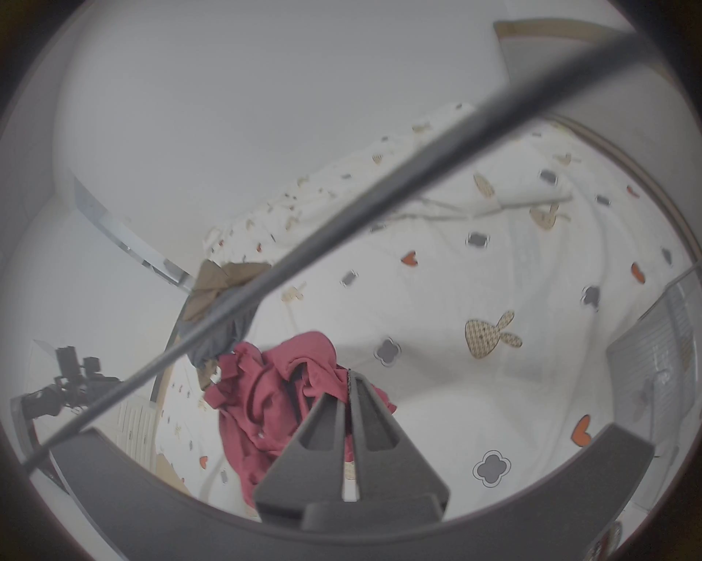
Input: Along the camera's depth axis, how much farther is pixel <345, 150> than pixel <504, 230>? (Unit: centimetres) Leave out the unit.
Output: 49.7
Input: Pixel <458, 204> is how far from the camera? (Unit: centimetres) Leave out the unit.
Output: 33.7
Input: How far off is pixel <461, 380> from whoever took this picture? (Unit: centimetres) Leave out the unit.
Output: 21.9
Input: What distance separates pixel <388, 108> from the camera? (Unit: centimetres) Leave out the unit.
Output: 63.0
